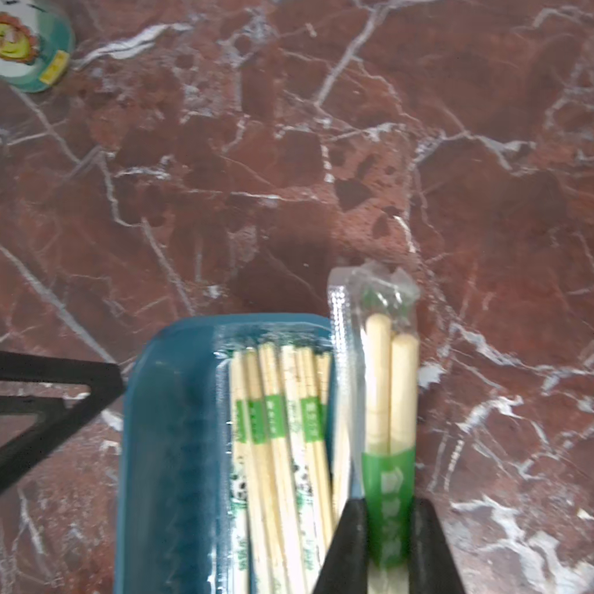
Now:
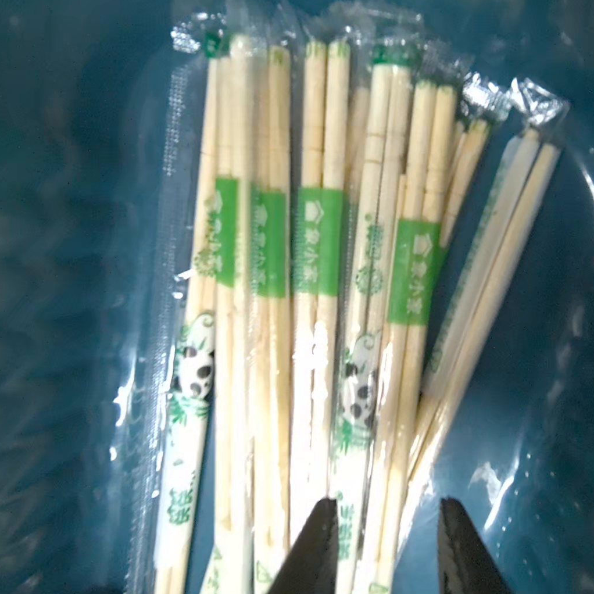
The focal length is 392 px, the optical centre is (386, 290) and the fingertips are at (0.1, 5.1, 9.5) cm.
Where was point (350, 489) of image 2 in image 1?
[308, 528]
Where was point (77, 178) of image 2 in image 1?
[189, 415]
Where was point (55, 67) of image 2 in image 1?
[178, 379]
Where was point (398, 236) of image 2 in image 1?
[302, 405]
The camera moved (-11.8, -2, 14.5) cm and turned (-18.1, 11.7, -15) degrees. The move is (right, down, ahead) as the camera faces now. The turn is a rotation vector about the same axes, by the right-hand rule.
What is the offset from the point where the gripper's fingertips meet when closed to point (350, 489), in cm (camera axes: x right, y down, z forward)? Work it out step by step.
Same point in image 1: (308, 528)
Lens distortion: small
Corrected for the turn = (308, 528) rotated by (18.1, -11.7, 15) degrees = (193, 358)
Parallax in x = 193 − 350 = -157 px
Pixels from centre = 193 − 386 = -193 px
Depth = (focal length × move right − pixels from centre × move ahead) ÷ parallax = (392 × (-11.8) − (-193) × 14.5) ÷ (-157) = (-4625.6 − (-2798.5)) ÷ (-157) = -1827.1 ÷ (-157) = 11.6 cm
Right of the camera ≈ -1.1 cm
Down from the camera ≈ 5.5 cm
Offset = (right, down, depth) − fingertips = (-1.1, 5.5, 11.6) − (0.1, 5.1, 9.5) = (-1.2, 0.4, 2.1) cm
Between the fingers? no
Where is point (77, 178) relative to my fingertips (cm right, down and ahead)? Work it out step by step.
Same point in image 1: (189, 415)
Lens distortion: small, but non-square pixels can throw off triangulation
Depth ≈ 10.4 cm
Right of the camera ≈ -8.2 cm
Down from the camera ≈ -2.8 cm
Offset = (right, down, depth) − fingertips = (-8.2, -2.8, 10.4) − (0.1, 5.1, 9.5) = (-8.3, -7.9, 0.9) cm
Between the fingers? no
